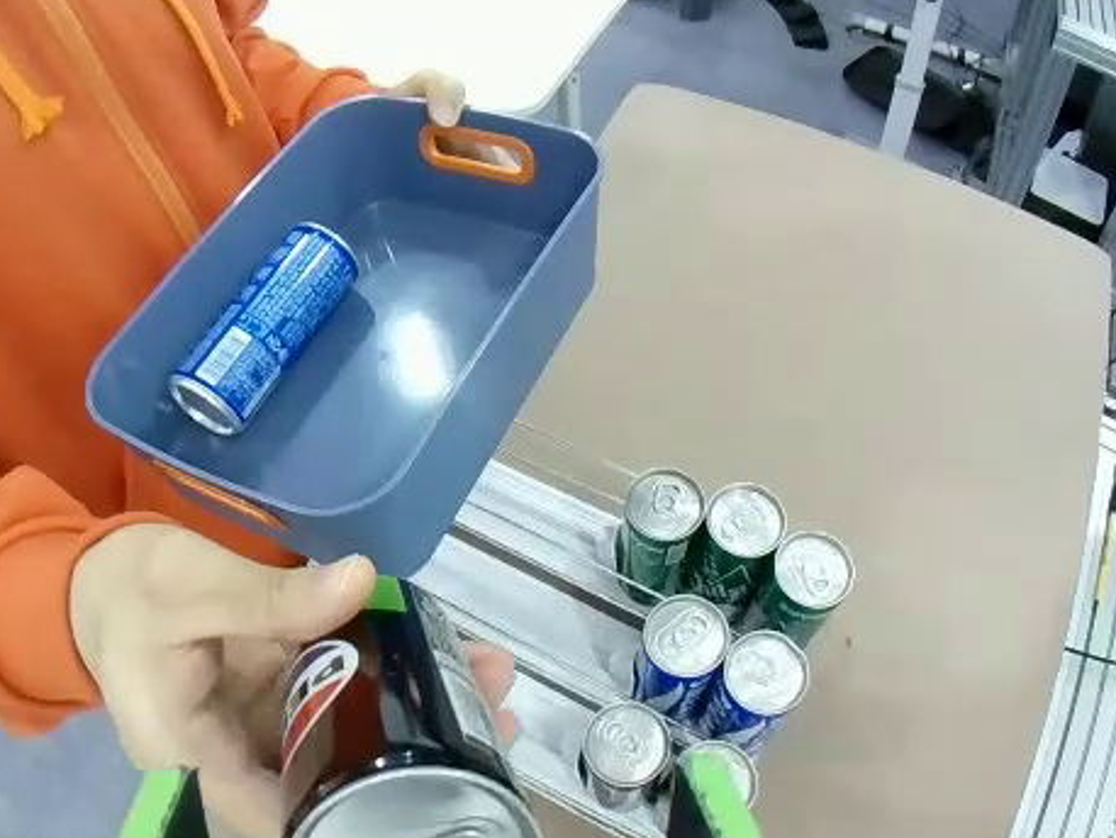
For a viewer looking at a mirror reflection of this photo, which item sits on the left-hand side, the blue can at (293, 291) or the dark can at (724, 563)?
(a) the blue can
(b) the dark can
(b) the dark can

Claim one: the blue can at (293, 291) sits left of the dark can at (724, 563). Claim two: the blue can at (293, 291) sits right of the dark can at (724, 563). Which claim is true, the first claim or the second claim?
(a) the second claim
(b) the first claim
(b) the first claim

